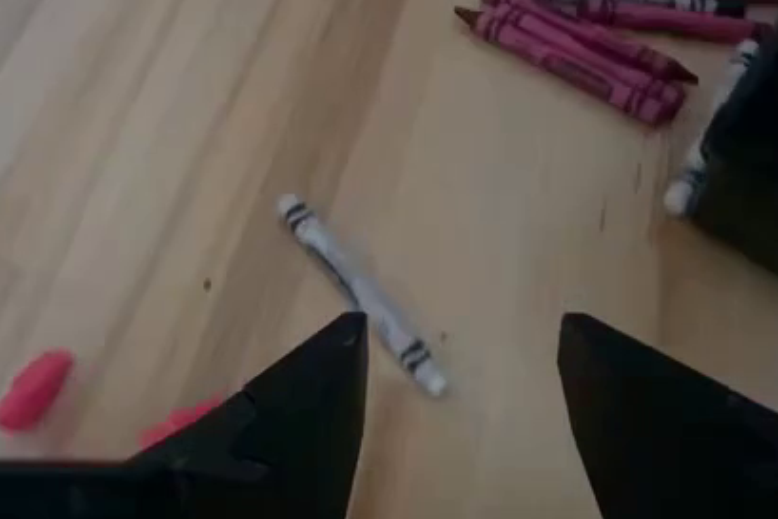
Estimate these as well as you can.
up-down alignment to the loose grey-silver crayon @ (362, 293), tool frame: down: 0.030 m
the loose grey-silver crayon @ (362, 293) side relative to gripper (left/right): left
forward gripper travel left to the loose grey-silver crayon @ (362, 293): 0.084 m
